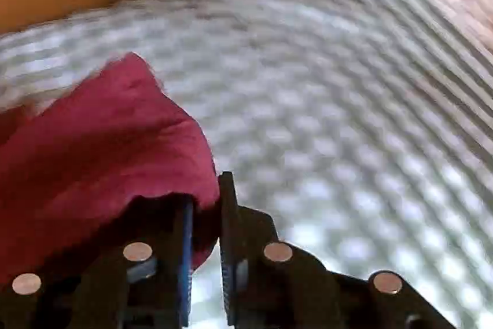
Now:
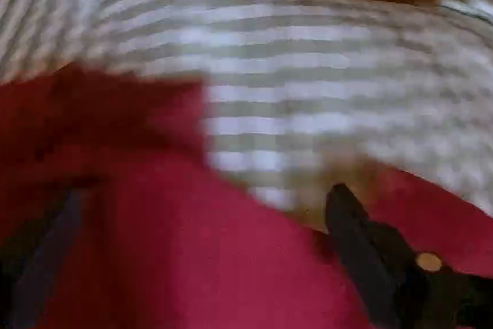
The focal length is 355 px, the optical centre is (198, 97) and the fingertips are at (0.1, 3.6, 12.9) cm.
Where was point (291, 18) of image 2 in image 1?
[101, 28]
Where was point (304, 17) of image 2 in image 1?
[112, 23]
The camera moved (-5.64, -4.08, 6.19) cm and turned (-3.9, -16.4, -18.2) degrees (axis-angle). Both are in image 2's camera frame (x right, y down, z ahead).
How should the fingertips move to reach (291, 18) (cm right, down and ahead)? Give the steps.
Match in image 1: (101, 28)
Lens distortion: too large to triangulate
Depth by eye ≈ 33.0 cm
Right of the camera ≈ 9.0 cm
Down from the camera ≈ -7.6 cm
From the fingertips = (right, down, depth) − fingertips = (9.0, -7.6, 33.0) − (0.1, 3.6, 12.9) = (8.9, -11.2, 20.1) cm
If I closed now, would that point be between the fingertips? no
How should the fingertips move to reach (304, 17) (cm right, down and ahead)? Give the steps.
Match in image 1: (112, 23)
Lens distortion: too large to triangulate
Depth by eye ≈ 33.0 cm
Right of the camera ≈ 10.4 cm
Down from the camera ≈ -7.8 cm
From the fingertips = (right, down, depth) − fingertips = (10.4, -7.8, 33.0) − (0.1, 3.6, 12.9) = (10.3, -11.4, 20.1) cm
If I closed now, would that point be between the fingertips? no
